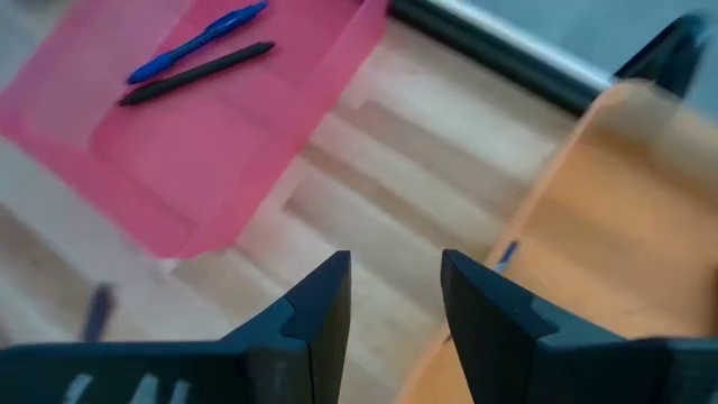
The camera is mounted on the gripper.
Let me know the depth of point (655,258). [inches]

Around 10.1 in

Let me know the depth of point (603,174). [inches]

Around 10.6 in

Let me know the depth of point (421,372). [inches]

Around 10.1 in

